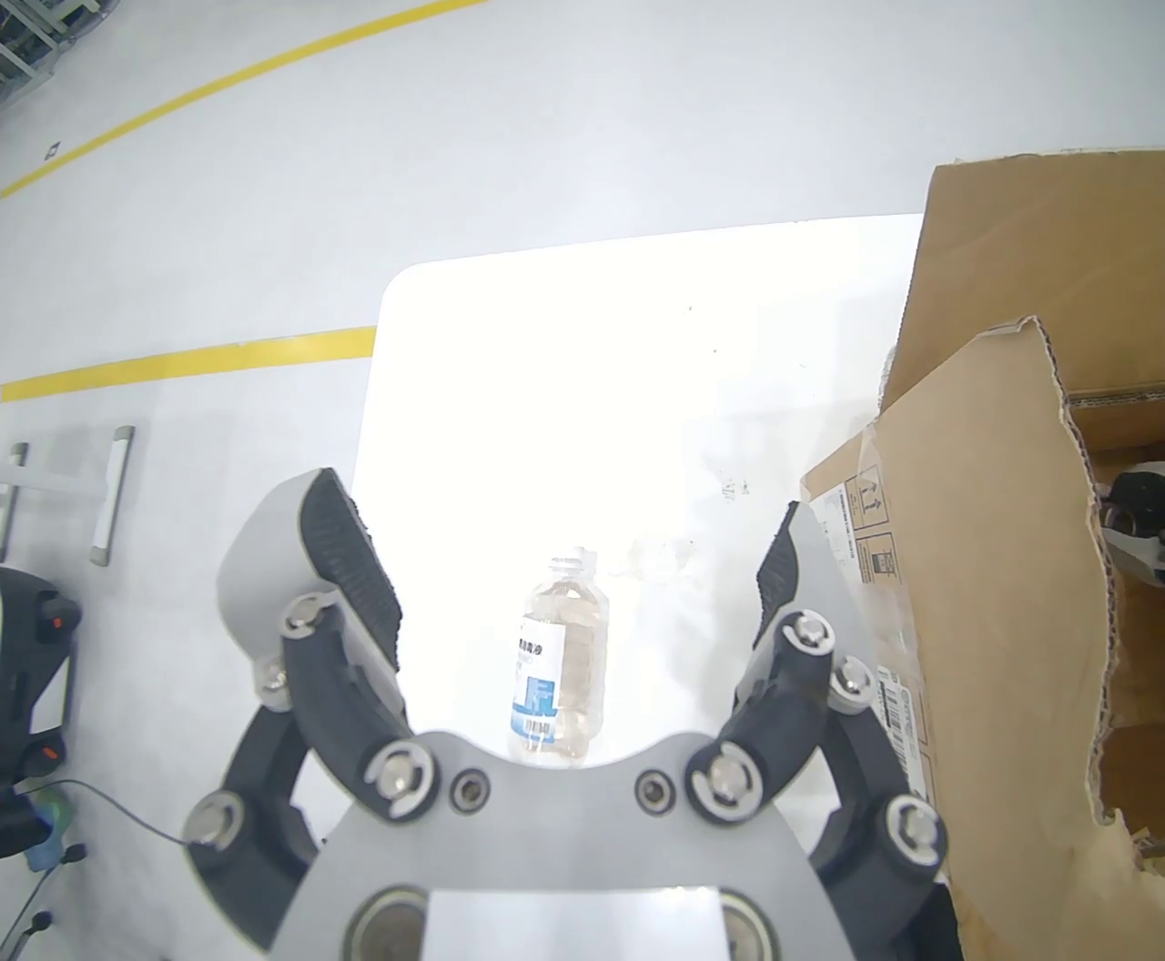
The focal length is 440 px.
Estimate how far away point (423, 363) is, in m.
0.502
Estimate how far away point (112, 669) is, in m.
1.257
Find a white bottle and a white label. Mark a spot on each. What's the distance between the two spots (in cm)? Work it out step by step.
White bottle: pixel (556, 715), depth: about 33.8 cm
White label: pixel (540, 642), depth: about 35.2 cm
Offset across the image: about 5.5 cm
Depth offset = 35.2 - 33.8 = 1.4 cm
Distance = sqrt(offset across the image^2 + depth offset^2) = sqrt(5.5^2 + 1.4^2) = 5.7 cm
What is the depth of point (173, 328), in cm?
150.0
